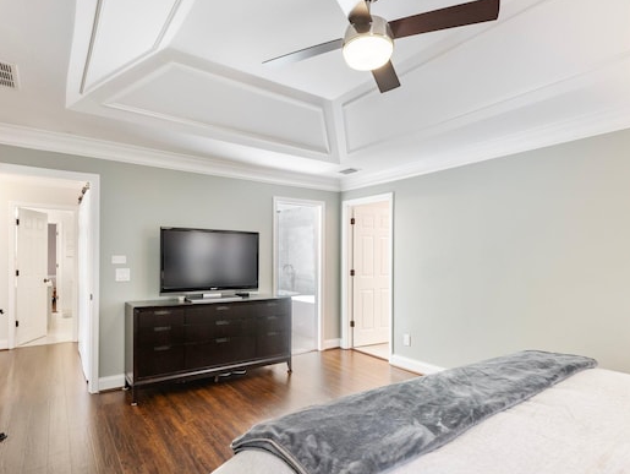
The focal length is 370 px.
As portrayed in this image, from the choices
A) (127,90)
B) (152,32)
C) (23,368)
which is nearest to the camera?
(152,32)

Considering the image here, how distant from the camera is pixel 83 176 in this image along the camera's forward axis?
139 inches

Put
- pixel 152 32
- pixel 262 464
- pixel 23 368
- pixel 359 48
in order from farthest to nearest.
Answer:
pixel 23 368 → pixel 152 32 → pixel 359 48 → pixel 262 464

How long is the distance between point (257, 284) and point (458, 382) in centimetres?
321

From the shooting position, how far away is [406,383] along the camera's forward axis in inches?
60.9

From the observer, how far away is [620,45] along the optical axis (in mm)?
2196

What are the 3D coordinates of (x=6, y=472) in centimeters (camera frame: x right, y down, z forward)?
(-183, 140, 211)

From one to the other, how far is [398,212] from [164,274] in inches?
109

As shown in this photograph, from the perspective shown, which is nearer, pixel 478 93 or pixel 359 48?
pixel 359 48

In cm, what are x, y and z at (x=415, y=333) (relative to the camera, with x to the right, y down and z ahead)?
(116, 112, 425)

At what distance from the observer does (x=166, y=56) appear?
2563mm

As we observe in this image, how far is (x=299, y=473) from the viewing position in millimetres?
954

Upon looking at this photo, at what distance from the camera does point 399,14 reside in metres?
2.21

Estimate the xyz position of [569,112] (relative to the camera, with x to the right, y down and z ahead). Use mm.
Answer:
(1913, -930, 2892)

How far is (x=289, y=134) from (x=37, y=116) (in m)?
2.08

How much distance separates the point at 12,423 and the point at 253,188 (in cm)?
319

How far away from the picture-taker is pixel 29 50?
7.05ft

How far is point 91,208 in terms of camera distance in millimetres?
3580

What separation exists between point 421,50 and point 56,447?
3.61m

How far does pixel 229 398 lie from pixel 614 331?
3197 millimetres

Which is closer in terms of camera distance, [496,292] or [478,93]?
[478,93]

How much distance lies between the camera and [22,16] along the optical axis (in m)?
1.87

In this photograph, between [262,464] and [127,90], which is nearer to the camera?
[262,464]
